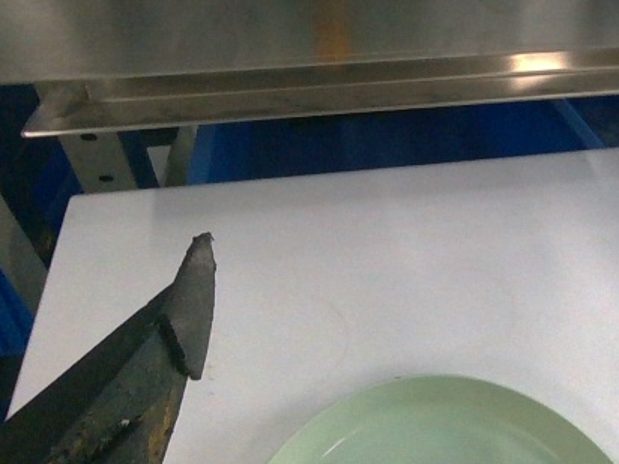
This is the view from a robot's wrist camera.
Going by the picture, should the green plate at [452, 445] be shifted left or right to make it less off-centre?
=> left
Which side border of the image, left or right, has more space between it and the green plate at [452, 445]?
=> left
